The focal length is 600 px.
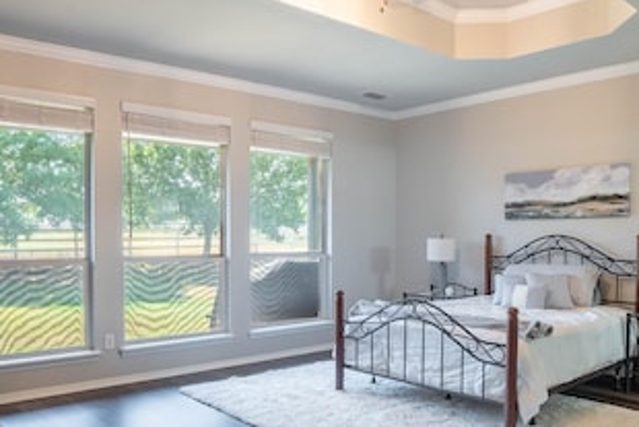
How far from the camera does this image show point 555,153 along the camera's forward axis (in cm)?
583

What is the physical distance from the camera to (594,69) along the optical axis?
218 inches

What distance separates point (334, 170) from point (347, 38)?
2.30m

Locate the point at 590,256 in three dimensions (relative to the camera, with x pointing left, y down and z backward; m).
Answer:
(-2.50, 0.41, -5.54)

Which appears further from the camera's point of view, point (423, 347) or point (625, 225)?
point (625, 225)

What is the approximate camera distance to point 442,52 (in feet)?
16.6

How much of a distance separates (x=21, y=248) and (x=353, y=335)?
2.73m

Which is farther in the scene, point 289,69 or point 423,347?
point 289,69

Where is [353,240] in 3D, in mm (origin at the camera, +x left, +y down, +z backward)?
(-389, 326, -6929)

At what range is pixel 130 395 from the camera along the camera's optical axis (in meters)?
4.71

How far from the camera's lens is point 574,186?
18.6 ft

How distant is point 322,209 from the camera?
678 cm

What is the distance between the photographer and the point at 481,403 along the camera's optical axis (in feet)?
14.3

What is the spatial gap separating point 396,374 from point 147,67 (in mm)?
3349

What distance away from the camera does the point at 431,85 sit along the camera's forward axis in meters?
6.08

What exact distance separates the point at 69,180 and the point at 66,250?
58 cm

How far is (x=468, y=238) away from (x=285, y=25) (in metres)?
3.28

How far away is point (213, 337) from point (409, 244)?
269 cm

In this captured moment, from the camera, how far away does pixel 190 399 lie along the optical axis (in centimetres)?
458

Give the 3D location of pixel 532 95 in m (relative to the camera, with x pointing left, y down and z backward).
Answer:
(-2.10, -1.14, -6.02)

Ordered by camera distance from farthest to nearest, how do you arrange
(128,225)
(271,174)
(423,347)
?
(271,174) → (128,225) → (423,347)

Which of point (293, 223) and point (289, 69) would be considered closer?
point (289, 69)

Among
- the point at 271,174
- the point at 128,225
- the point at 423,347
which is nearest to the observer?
the point at 423,347
